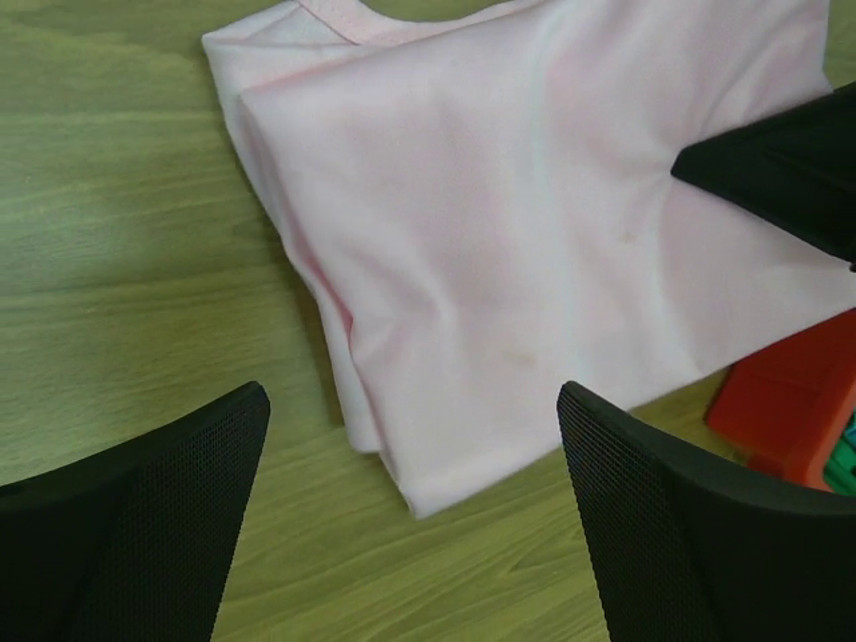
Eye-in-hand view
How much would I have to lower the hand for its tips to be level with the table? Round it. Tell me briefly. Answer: I'd estimate 9 centimetres.
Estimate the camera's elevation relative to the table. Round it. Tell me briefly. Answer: It's 21 centimetres up.
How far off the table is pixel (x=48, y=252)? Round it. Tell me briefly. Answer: Its height is 0 centimetres.
